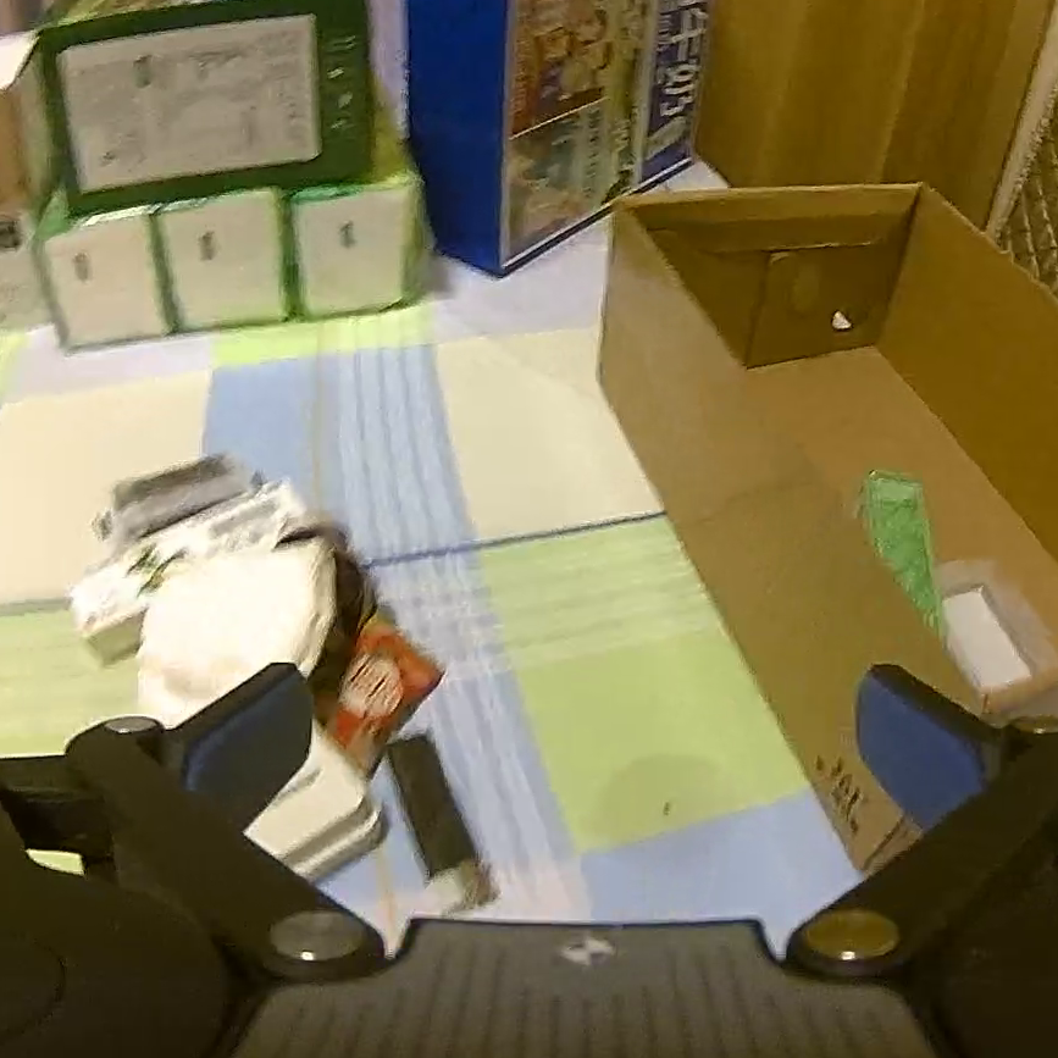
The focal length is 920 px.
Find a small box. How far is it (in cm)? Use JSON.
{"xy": [552, 45], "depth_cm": 57.2}
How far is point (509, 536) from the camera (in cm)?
47.7
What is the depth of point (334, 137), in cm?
52.4
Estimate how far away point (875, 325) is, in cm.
61.6
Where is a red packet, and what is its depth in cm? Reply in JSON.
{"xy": [389, 672], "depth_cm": 38.7}
